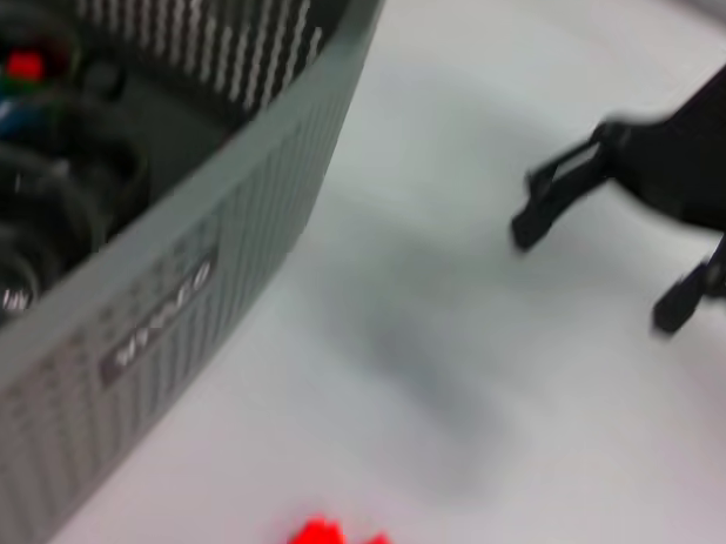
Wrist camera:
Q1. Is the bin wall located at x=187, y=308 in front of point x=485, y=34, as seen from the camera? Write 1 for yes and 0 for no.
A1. 1

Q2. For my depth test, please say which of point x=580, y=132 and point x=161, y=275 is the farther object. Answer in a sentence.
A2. Point x=580, y=132 is more distant.

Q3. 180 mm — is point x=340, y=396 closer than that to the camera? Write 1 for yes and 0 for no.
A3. 0

